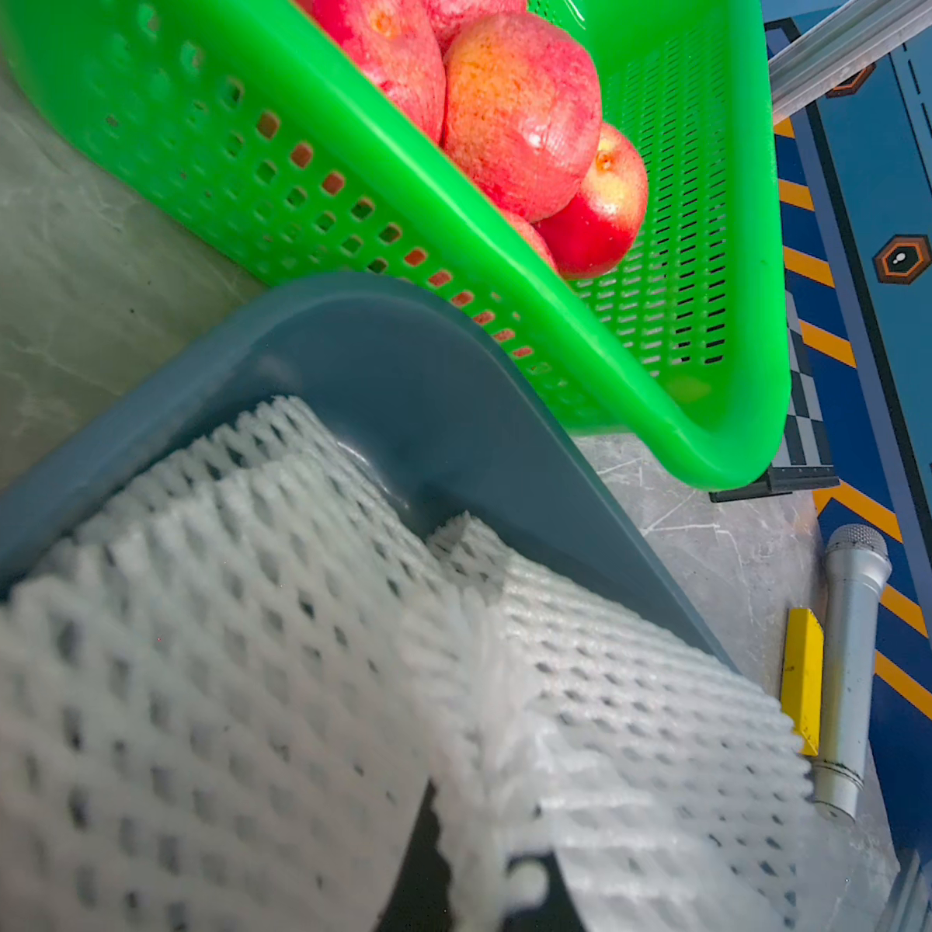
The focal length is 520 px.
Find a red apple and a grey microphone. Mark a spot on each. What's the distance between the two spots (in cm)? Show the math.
Red apple: at (588, 234), depth ≈ 21.7 cm
Grey microphone: at (857, 568), depth ≈ 43.2 cm
Gap across the image ≈ 31.9 cm
Depth gap = 43.2 − 21.7 = 21.5 cm
Straight-line distance = √(gap across the image² + depth gap²) = √(31.9² + 21.5²) = 38.5 cm
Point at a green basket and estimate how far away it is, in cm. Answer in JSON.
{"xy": [210, 99], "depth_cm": 10.0}
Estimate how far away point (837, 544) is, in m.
0.452
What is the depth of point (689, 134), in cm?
27.0
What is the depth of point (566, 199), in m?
0.187
